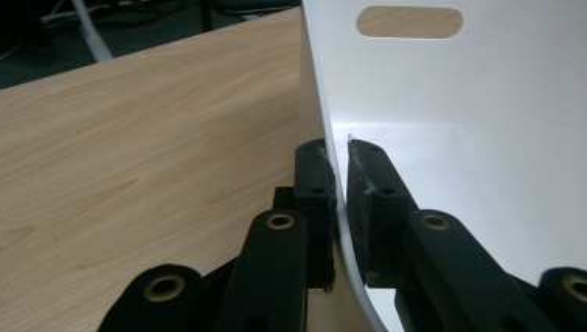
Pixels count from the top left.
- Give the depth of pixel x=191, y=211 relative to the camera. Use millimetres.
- That's 254 millimetres.
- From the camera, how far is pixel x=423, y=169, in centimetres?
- It's about 27.3 centimetres away.
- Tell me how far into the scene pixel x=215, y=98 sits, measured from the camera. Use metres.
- I'd estimate 0.349 metres.
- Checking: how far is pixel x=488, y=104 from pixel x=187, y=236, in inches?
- Around 10.3 inches, point to point.
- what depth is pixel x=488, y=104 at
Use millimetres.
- The depth is 277 millimetres.
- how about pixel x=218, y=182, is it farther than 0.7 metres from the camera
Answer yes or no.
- No.
